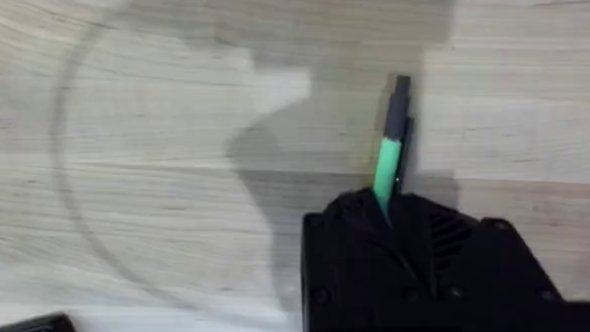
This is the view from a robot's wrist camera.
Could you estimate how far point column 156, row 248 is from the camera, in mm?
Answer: Roughly 220 millimetres.
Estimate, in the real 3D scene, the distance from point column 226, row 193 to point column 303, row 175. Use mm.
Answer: Approximately 45 millimetres.
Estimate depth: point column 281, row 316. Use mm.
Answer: Around 233 millimetres.
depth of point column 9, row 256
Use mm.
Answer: The depth is 221 millimetres.
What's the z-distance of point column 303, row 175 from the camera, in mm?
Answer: 209 millimetres from the camera.
